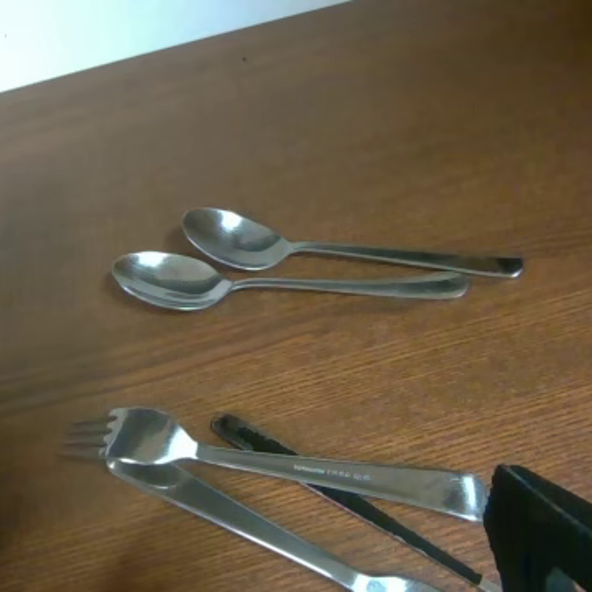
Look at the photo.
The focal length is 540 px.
In a left-right flipped copy of this picture, which side would the fork at pixel <137, 436> be on relative to the spoon at pixel <232, 239>, left or right? Answer: right
If the spoon at pixel <232, 239> stays put and the fork at pixel <137, 436> is nudged sideways toward it, is the fork at pixel <137, 436> nudged left or right? Answer: right
